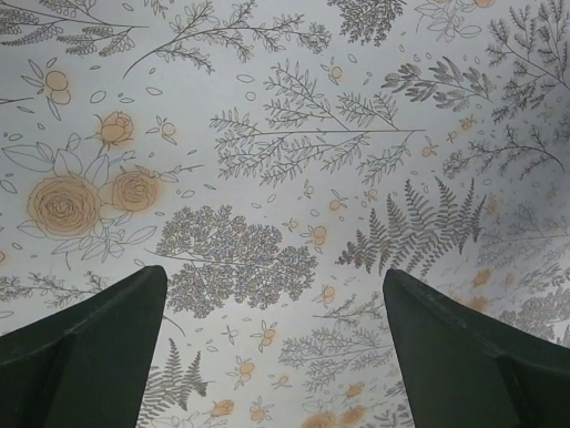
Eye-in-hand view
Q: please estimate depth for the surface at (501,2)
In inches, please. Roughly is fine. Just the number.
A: 13
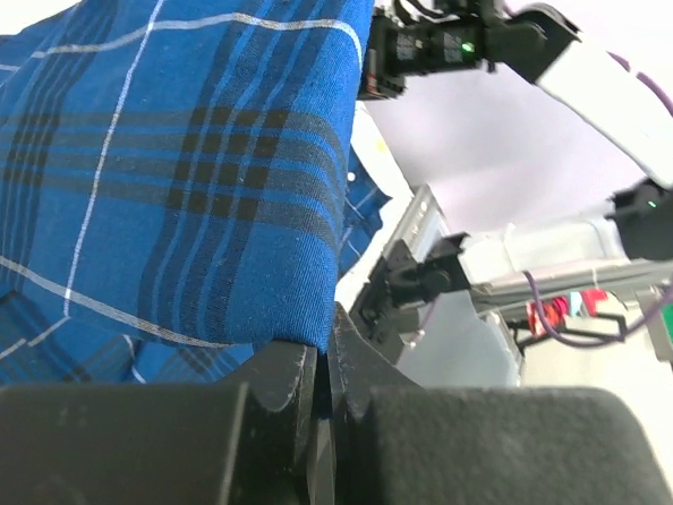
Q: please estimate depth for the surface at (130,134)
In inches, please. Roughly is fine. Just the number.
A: 7
